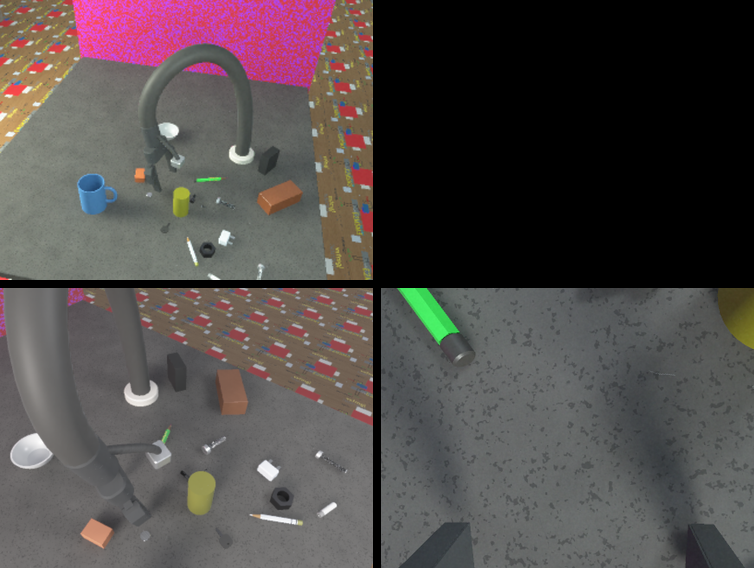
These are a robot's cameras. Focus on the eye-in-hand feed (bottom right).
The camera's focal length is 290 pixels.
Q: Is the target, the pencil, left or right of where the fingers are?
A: left
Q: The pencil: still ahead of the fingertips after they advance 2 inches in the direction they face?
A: no
